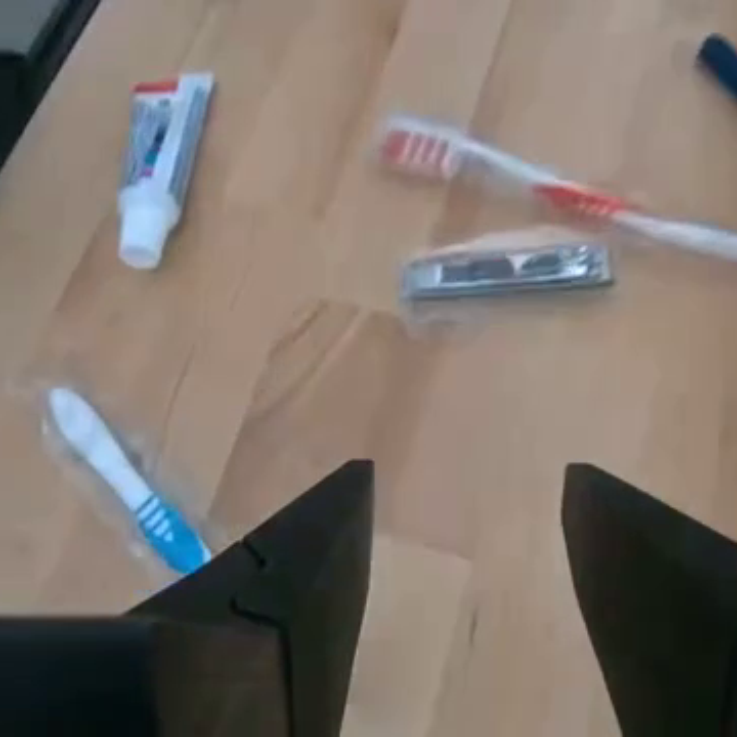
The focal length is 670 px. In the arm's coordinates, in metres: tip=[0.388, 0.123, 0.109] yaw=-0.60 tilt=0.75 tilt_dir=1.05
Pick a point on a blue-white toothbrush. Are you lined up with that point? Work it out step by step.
Blue-white toothbrush: pixel (170, 535)
Where the gripper would land if it went straight down: (476, 565)
Error right in the image ≈ -0.101 m
Error up in the image ≈ 0.009 m
Image right, in the arm's axes = (cos(yaw), sin(yaw)) = (cos(-0.60), sin(-0.60)) = (0.825, -0.565)
Image up, in the arm's axes = (-sin(yaw), cos(yaw)) = (0.565, 0.825)
Move = error right · image right + error up · image up = -0.101 · (0.825, -0.565) + 0.009 · (0.565, 0.825) = (-0.078, 0.064) m
Goal = tip + move = (0.388, 0.123) + (-0.078, 0.064) = (0.310, 0.187) m
Length of the move = √((-0.078)² + 0.064²) = 0.101 m
Lined up (within 0.02 m)? 0.101 ≥ 0.02, so no
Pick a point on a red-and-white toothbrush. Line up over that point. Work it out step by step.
Red-and-white toothbrush: pixel (426, 150)
Where the gripper would land if it went straight down: (476, 565)
Error right in the image ≈ -0.016 m
Error up in the image ≈ 0.166 m
Image right, in the arm's axes = (cos(yaw), sin(yaw)) = (cos(-0.60), sin(-0.60)) = (0.825, -0.565)
Image up, in the arm's axes = (-sin(yaw), cos(yaw)) = (0.565, 0.825)
Move = error right · image right + error up · image up = -0.016 · (0.825, -0.565) + 0.166 · (0.565, 0.825) = (0.081, 0.146) m
Goal = tip + move = (0.388, 0.123) + (0.081, 0.146) = (0.469, 0.269) m
Length of the move = √(0.081² + 0.146²) = 0.167 m
Lined up already (within 0.02 m)? 0.167 ≥ 0.02, so no
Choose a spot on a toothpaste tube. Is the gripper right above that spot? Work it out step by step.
Toothpaste tube: pixel (170, 101)
Where the gripper would land if it went straight down: (476, 565)
Error right in the image ≈ -0.126 m
Error up in the image ≈ 0.191 m
Image right, in the arm's axes = (cos(yaw), sin(yaw)) = (cos(-0.60), sin(-0.60)) = (0.825, -0.565)
Image up, in the arm's axes = (-sin(yaw), cos(yaw)) = (0.565, 0.825)
Move = error right · image right + error up · image up = -0.126 · (0.825, -0.565) + 0.191 · (0.565, 0.825) = (0.004, 0.229) m
Goal = tip + move = (0.388, 0.123) + (0.004, 0.229) = (0.392, 0.352) m
Length of the move = √(0.004² + 0.229²) = 0.229 m
Lined up (within 0.02 m)? 0.229 ≥ 0.02, so no
